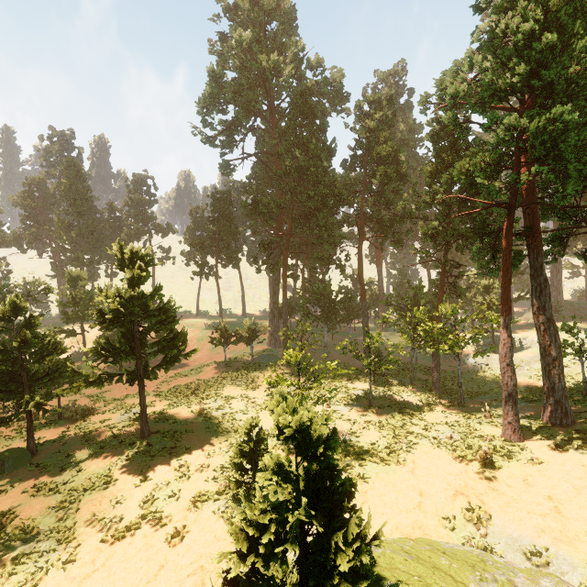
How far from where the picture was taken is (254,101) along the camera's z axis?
37594 millimetres

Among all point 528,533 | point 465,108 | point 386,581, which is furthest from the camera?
point 465,108

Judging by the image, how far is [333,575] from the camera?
4590 millimetres

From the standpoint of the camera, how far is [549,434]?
570 inches

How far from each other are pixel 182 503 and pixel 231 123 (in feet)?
128

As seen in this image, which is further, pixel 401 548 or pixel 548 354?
pixel 548 354

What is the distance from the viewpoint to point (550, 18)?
12.4 m

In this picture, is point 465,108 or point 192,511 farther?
point 465,108

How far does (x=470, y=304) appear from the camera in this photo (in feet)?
138

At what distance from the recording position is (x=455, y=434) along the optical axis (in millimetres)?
15656

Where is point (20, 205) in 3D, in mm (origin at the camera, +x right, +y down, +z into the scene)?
(-59849, -19212, 64375)

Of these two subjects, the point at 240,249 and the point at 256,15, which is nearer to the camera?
the point at 256,15

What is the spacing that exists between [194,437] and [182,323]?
136ft

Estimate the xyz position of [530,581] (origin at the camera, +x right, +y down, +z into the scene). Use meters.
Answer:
(5.44, 6.59, 6.73)

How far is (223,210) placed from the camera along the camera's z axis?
51.7m

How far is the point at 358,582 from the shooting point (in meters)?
4.56

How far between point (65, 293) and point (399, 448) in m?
50.3

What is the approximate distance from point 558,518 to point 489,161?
16.0 meters

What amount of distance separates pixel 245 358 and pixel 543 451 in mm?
28838

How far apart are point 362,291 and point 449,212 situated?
10932mm

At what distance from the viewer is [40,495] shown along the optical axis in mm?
13297

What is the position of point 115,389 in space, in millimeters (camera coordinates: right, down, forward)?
(-18092, 9720, 29766)

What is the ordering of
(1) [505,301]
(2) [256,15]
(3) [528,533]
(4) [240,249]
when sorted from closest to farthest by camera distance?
(3) [528,533] < (1) [505,301] < (2) [256,15] < (4) [240,249]
